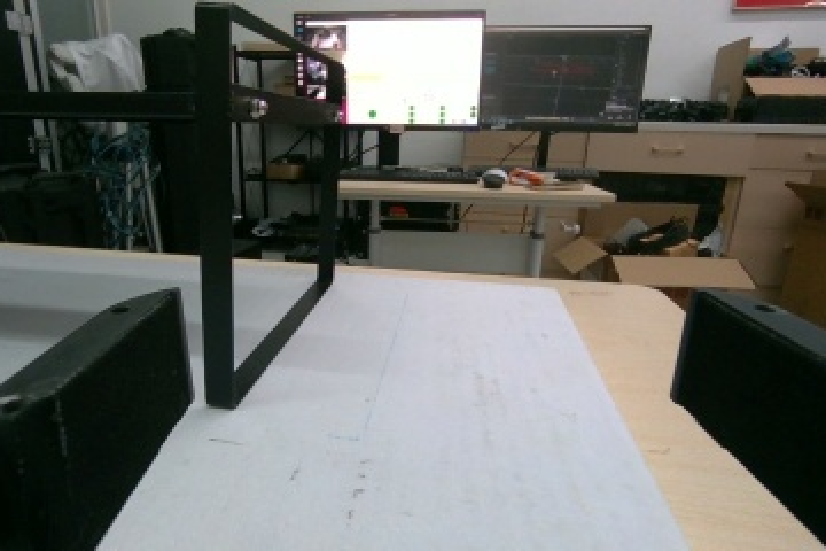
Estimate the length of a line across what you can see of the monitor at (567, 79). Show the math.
True size: about 49.1 cm
Edges: (482, 79), (643, 79)
Apparent size = 643 - 482 = 161 px
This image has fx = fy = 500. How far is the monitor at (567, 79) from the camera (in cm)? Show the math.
Depth = focal length * true size / apparent size = 500 * 49.1 / 161 = 152.5 cm
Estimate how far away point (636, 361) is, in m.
0.353
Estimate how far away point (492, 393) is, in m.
0.265
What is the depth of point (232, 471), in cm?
20.2
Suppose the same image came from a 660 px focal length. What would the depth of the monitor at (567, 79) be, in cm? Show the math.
Depth = focal length * true size / apparent size = 660 * 49.1 / 161 = 201.3 cm
